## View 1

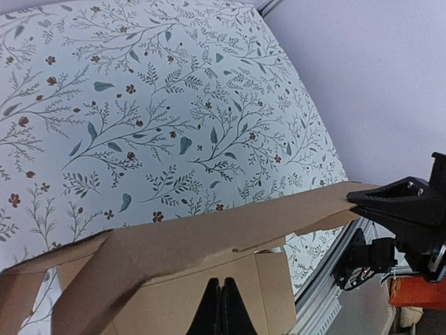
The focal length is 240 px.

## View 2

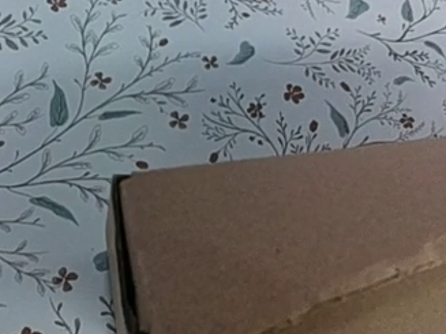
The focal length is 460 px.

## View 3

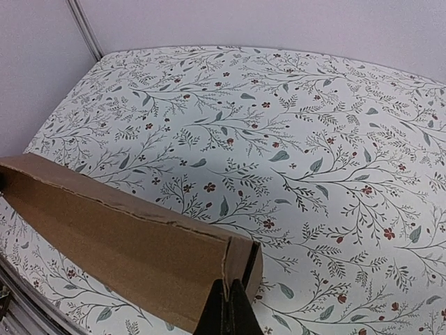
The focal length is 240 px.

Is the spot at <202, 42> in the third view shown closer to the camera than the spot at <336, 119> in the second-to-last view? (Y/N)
N.
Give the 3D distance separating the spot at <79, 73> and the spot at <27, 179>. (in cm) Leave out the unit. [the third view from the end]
17.4
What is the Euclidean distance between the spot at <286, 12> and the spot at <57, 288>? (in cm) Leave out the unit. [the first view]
87.1
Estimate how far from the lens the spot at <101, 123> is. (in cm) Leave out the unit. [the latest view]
49.3
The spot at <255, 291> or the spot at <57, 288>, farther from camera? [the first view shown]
spot at <255, 291>
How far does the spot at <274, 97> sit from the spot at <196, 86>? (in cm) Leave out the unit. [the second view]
6.0
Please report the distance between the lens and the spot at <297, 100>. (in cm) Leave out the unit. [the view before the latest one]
35.1
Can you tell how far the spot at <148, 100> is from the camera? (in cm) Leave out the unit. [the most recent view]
51.1
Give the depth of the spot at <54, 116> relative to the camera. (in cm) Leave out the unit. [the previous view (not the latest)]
30.2
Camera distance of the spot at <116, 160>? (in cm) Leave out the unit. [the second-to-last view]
30.4
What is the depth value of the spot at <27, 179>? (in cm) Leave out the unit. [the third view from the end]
23.2
